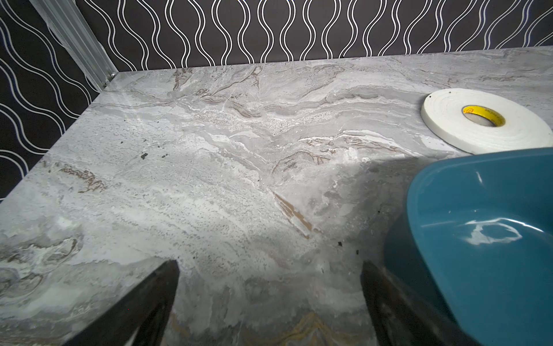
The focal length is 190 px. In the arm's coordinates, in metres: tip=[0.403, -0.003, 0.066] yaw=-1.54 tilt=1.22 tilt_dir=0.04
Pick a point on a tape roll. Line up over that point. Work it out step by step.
Tape roll: pixel (484, 120)
Spot straight below the gripper: (274, 298)
Gap right in the image ≈ 0.271 m
Gap up in the image ≈ 0.179 m
Image right, in the arm's axes = (cos(yaw), sin(yaw)) = (cos(-1.54), sin(-1.54)) = (0.031, -1.000)
Image up, in the arm's axes = (-sin(yaw), cos(yaw)) = (1.000, 0.031)
Move = gap right × image right + gap up × image up = 0.271 × (0.031, -1.000) + 0.179 × (1.000, 0.031) = (0.187, -0.265) m
Goal = tip + move = (0.403, -0.003) + (0.187, -0.265) = (0.590, -0.268) m
Length of the move = √(0.187² + (-0.265)²) = 0.324 m
Lined up already (within 0.02 m)? 0.324 ≥ 0.02, so no
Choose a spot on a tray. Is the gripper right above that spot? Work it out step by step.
Tray: pixel (479, 210)
Spot straight below the gripper: (274, 298)
Gap right in the image ≈ 0.163 m
Gap up in the image ≈ 0.052 m
Image right, in the arm's axes = (cos(yaw), sin(yaw)) = (cos(-1.54), sin(-1.54)) = (0.031, -1.000)
Image up, in the arm's axes = (-sin(yaw), cos(yaw)) = (1.000, 0.031)
Move = gap right × image right + gap up × image up = 0.163 × (0.031, -1.000) + 0.052 × (1.000, 0.031) = (0.057, -0.161) m
Goal = tip + move = (0.403, -0.003) + (0.057, -0.161) = (0.460, -0.164) m
Length of the move = √(0.057² + (-0.161)²) = 0.171 m
Lined up (within 0.02 m)? 0.171 ≥ 0.02, so no
